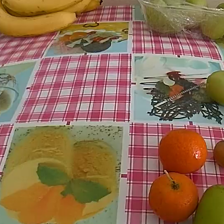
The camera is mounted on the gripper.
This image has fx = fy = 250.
Which is further off, point x=142, y=115 or the green fruit seen at x=217, y=222? Reply in plain English.
=> Point x=142, y=115 is more distant.
Say the depth of point x=71, y=21. (Unit: m) Reply in plain English.
=> 0.414 metres, roughly.
dist the green fruit seen at x=217, y=222 to point x=82, y=52? (Unit: m) Reply in plain English.
=> I get 0.284 metres.
How far from the camera would you say point x=139, y=184 is? (Unit: m) Reply in plain English.
=> 0.206 metres from the camera.
